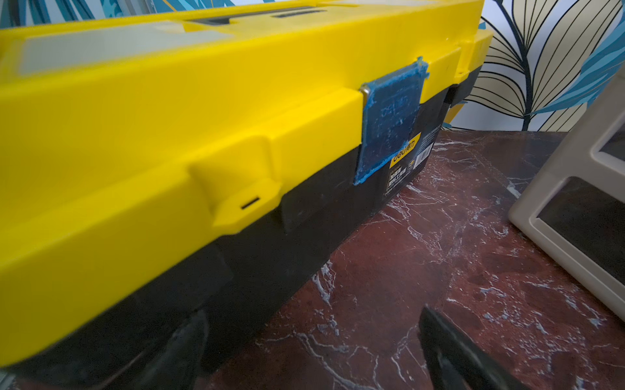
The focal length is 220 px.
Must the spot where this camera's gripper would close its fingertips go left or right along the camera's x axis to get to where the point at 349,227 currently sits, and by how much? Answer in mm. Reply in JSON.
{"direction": "right", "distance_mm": 36}

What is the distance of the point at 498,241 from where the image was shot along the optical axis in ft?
0.760

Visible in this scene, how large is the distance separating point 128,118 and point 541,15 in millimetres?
519

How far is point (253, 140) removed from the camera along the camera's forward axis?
3.06 inches

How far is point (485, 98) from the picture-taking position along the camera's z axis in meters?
0.394

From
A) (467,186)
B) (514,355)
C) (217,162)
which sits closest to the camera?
(217,162)

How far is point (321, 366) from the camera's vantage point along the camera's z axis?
0.524 ft

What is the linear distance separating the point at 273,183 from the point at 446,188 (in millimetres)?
279

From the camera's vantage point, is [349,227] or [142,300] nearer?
[142,300]

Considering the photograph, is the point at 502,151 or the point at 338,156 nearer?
the point at 338,156

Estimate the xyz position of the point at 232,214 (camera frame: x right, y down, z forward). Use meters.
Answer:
(-0.028, 0.007, 0.079)

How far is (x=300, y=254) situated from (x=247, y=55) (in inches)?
4.70

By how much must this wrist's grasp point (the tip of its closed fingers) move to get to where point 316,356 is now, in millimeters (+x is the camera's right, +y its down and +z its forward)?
(4, 64, 69)

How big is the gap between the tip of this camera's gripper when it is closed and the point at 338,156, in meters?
0.072

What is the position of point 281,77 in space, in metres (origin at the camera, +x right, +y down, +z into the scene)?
(-0.011, -0.041, 0.082)

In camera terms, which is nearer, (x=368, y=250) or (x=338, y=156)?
(x=338, y=156)

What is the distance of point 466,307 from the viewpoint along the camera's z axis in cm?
18.5

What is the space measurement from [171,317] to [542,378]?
238 millimetres

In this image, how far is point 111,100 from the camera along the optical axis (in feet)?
0.174

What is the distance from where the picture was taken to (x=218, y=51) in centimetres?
6.5

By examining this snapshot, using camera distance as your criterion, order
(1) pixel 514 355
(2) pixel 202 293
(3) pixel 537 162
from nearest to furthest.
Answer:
(2) pixel 202 293 → (1) pixel 514 355 → (3) pixel 537 162

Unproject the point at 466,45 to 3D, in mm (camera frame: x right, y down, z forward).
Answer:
(129, -116, 182)

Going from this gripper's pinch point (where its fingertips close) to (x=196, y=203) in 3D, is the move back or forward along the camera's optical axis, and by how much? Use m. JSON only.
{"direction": "back", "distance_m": 0.027}

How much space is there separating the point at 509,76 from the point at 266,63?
48.0 centimetres

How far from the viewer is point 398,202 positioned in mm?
273

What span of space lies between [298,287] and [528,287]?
0.207 meters

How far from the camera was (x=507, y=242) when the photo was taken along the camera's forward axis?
0.231 m
